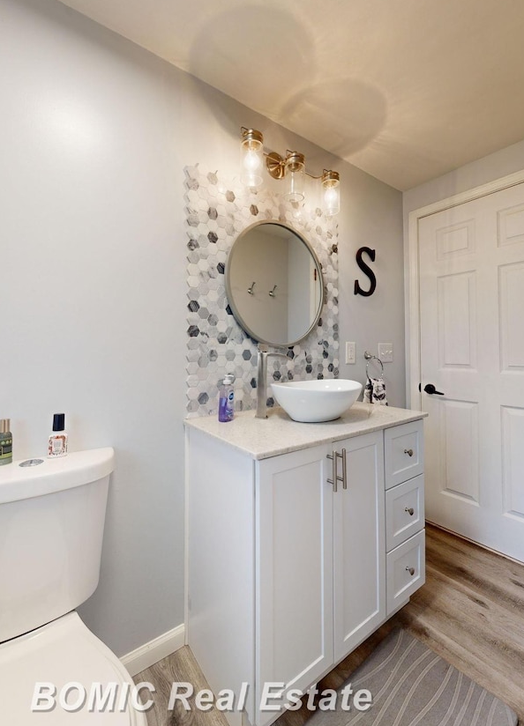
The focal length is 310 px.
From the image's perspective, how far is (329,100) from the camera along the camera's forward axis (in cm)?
141

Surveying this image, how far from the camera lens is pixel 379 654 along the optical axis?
47.6 inches

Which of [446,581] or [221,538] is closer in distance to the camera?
[221,538]

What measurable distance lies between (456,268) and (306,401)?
156cm

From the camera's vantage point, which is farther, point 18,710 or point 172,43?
point 172,43

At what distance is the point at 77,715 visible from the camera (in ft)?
1.97

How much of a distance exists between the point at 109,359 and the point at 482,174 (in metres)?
2.27

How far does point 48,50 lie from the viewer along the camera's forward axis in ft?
3.32

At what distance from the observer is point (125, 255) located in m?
1.14

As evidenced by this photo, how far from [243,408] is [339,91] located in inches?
56.9

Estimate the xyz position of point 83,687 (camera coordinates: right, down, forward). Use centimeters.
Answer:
(-37, 67, 65)

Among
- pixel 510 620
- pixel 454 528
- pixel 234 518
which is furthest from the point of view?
pixel 454 528

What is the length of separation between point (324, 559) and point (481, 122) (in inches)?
83.6

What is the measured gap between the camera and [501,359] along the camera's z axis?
5.89ft

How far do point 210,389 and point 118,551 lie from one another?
66 cm

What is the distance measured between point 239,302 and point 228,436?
621 mm

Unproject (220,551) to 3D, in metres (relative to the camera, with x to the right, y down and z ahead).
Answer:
(-0.14, 0.62, 1.03)

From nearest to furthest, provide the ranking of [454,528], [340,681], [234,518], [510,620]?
[234,518]
[340,681]
[510,620]
[454,528]

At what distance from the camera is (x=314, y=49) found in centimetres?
118

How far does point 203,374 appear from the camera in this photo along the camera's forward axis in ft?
4.25

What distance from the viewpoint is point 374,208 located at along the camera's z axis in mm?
2024

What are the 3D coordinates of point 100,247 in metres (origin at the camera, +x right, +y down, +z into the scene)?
(-0.55, -0.40, 1.09)

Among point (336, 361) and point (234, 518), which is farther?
point (336, 361)
